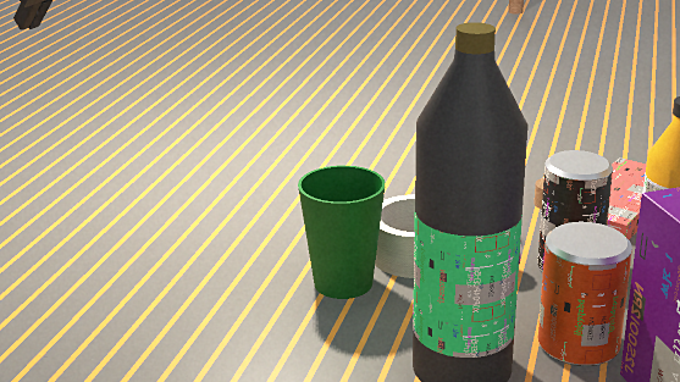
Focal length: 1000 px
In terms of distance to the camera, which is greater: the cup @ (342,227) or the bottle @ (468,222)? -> The cup
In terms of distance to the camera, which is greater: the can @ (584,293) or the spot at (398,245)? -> The spot at (398,245)
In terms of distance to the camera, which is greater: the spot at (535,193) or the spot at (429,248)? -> The spot at (535,193)
